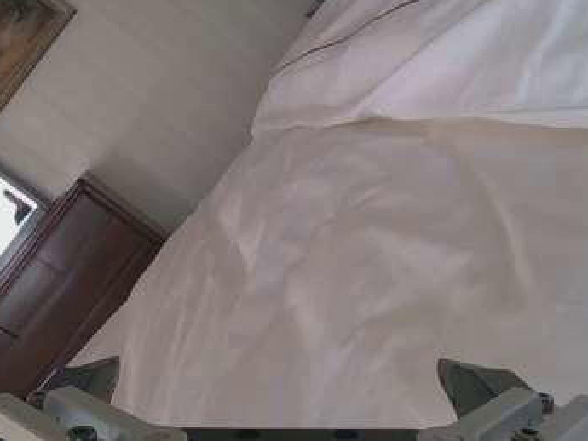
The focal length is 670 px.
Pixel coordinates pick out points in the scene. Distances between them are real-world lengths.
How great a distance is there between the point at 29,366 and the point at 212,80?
5.425 ft

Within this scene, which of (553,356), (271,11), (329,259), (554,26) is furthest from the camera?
(271,11)

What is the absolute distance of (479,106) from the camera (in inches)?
22.73

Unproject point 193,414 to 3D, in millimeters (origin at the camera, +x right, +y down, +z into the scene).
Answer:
(-106, 204, 694)

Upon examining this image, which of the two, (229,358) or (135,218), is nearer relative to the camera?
(229,358)

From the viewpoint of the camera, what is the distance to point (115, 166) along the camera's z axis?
3351 mm

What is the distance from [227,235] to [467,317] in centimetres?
70.7

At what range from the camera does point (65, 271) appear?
290.8 centimetres

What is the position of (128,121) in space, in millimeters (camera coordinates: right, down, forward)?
(-839, -502, 3341)

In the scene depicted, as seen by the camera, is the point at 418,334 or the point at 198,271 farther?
the point at 198,271

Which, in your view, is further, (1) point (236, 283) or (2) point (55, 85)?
(2) point (55, 85)

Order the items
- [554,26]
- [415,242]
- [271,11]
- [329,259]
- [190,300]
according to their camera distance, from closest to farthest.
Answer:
[554,26]
[415,242]
[329,259]
[190,300]
[271,11]

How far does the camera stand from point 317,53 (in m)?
1.061

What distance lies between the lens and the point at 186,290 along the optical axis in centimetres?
106.9

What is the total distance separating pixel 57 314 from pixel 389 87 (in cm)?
252.1

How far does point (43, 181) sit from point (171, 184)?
640 millimetres

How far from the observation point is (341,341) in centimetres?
56.4

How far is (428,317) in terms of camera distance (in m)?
0.480

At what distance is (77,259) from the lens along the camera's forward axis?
2914mm

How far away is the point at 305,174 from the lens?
2.904ft

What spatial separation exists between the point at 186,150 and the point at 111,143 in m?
0.382

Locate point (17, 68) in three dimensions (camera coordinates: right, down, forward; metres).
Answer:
(-1.347, -0.741, 3.165)

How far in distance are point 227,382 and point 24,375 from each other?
256.9cm
